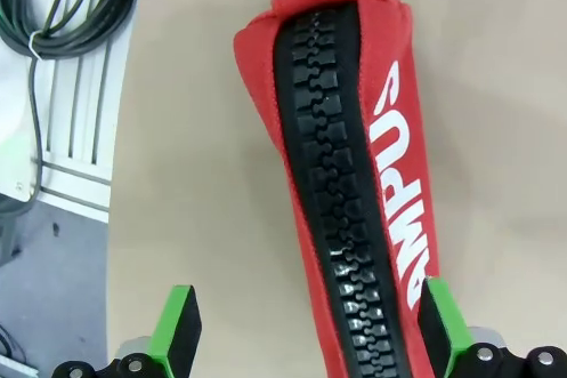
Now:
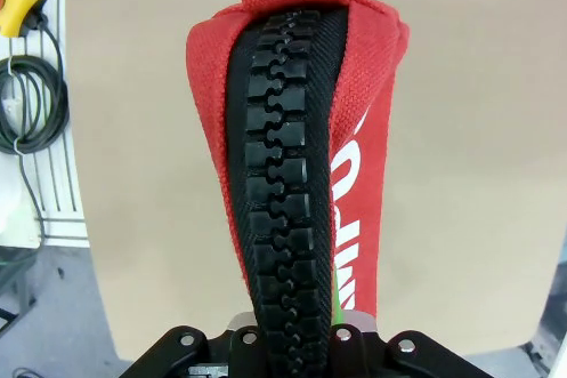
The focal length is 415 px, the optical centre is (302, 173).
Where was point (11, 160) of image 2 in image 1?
[21, 62]
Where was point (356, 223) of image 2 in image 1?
moved
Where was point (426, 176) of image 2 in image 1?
out of view
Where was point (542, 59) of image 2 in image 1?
out of view
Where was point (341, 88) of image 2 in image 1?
moved
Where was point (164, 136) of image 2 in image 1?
hidden
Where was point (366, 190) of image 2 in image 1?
moved
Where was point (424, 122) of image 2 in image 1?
out of view
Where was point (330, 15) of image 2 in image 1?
on the gripper
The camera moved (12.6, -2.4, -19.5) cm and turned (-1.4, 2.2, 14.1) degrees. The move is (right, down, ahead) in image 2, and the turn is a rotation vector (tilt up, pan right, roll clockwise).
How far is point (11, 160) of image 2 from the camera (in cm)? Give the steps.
Same point in image 1: (21, 62)
Lens distortion: too large to triangulate
Estimated depth ~ 51.6 cm
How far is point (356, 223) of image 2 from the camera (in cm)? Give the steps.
Same point in image 1: it moved, so can't triangulate
Estimated depth ~ 14.0 cm
